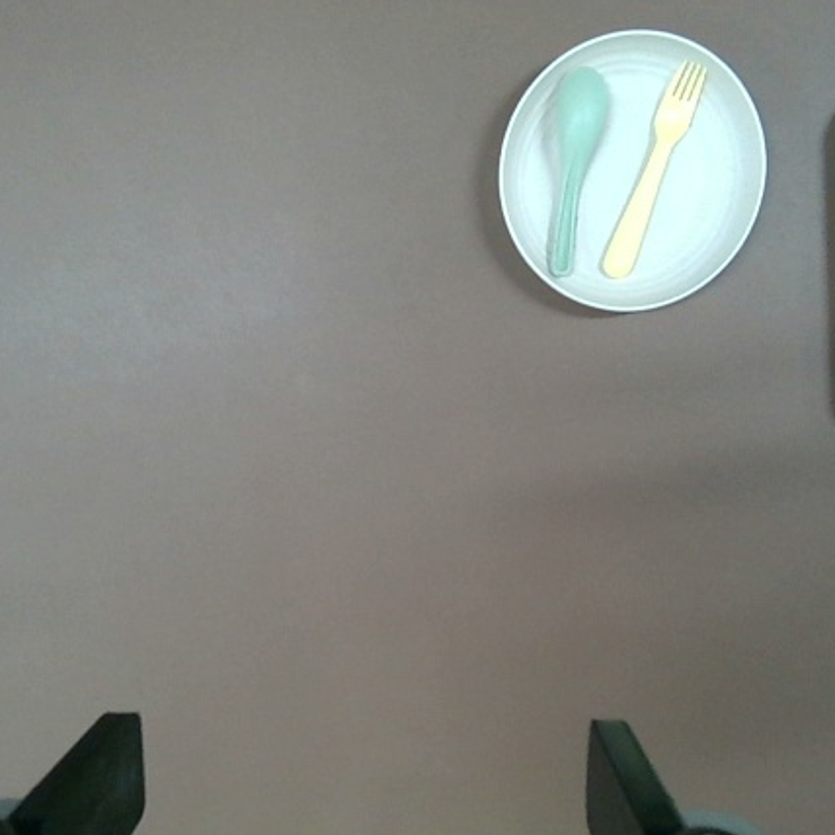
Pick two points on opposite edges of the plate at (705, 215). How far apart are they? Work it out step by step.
True span ≈ 20.3 cm
Edge pixels: (500, 170), (765, 170)
Span in pixels = 765 - 500 = 265 px
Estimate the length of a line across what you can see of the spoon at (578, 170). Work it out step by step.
True span ≈ 13.4 cm
Edge pixels: (575, 255), (583, 66)
Span in pixels = sqrt((583 - 575)^2 + (255 - 66)^2) = 189 px
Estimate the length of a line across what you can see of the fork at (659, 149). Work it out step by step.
True span ≈ 16.7 cm
Edge pixels: (609, 276), (695, 63)
Span in pixels = sqrt((695 - 609)^2 + (276 - 63)^2) = 230 px
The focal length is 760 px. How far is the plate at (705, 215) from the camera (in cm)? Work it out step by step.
Distance = focal length * true span / span in pixels = 760 * 20.3 / 265 = 58.2 cm
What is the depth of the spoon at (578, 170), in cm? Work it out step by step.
Distance = focal length * true span / span in pixels = 760 * 13.4 / 189 = 53.9 cm
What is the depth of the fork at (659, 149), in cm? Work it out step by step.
Distance = focal length * true span / span in pixels = 760 * 16.7 / 230 = 55.2 cm
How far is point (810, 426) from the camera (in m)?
0.618
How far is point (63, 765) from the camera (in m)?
0.127
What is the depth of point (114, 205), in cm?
58.8
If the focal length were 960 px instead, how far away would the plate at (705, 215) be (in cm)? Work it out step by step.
Distance = focal length * true span / span in pixels = 960 * 20.3 / 265 = 73.5 cm
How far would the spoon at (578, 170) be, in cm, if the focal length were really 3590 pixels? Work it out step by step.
Distance = focal length * true span / span in pixels = 3590 * 13.4 / 189 = 254.5 cm
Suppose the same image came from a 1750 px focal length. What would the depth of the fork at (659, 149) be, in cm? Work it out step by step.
Distance = focal length * true span / span in pixels = 1750 * 16.7 / 230 = 127.1 cm
